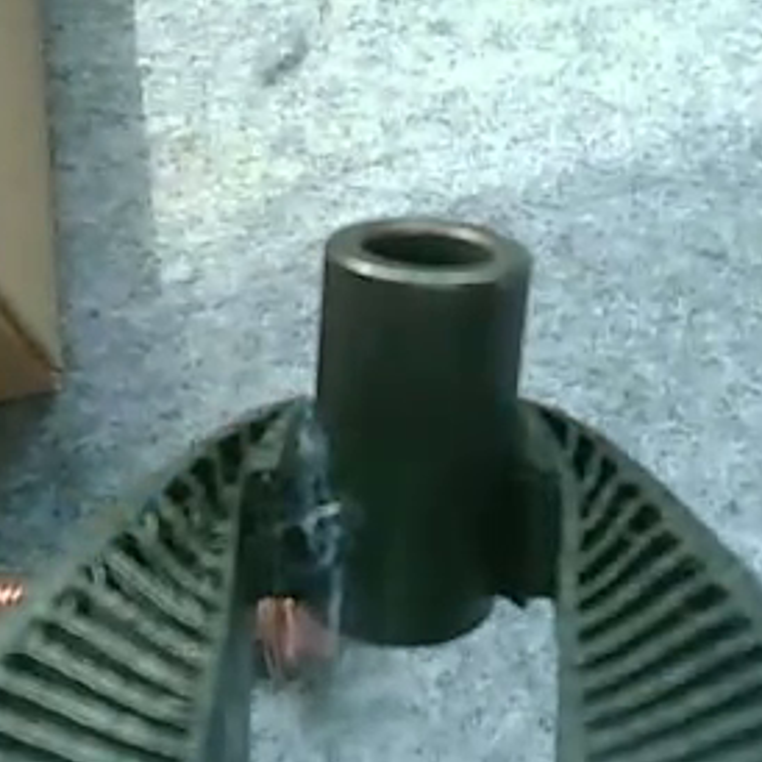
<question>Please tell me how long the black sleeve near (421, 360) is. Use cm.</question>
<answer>4 centimetres</answer>
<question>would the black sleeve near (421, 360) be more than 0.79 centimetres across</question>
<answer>yes</answer>
